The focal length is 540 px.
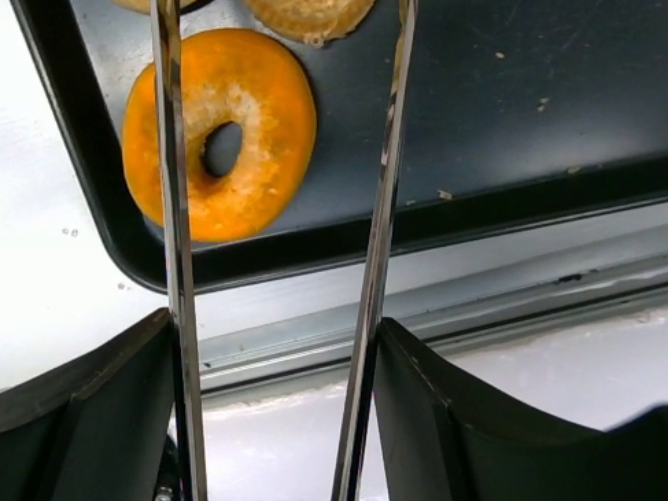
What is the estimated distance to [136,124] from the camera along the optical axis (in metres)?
0.229

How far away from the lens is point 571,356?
0.306 metres

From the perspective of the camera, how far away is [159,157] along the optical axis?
23.3 centimetres

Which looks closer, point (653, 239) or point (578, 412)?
point (653, 239)

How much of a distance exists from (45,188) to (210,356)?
5.17 inches

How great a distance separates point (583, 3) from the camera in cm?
24.9

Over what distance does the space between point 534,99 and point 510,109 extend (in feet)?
0.037

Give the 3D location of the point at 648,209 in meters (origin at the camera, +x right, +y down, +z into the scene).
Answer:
(0.156, -0.020, 0.279)

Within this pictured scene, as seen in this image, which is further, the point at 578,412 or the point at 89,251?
the point at 578,412

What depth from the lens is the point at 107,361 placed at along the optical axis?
10.0cm

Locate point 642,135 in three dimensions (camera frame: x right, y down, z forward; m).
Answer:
(0.148, -0.055, 0.270)

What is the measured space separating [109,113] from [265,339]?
0.149 metres

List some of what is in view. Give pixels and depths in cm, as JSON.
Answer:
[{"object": "round doughnut", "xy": [254, 133], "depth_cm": 23.3}, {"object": "tray", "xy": [542, 66], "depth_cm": 25.8}]

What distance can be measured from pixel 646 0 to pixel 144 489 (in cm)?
27.7

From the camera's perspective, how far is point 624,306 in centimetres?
30.2

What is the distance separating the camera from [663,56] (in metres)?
0.257

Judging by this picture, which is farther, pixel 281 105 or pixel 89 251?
pixel 89 251

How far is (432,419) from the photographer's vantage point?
80mm
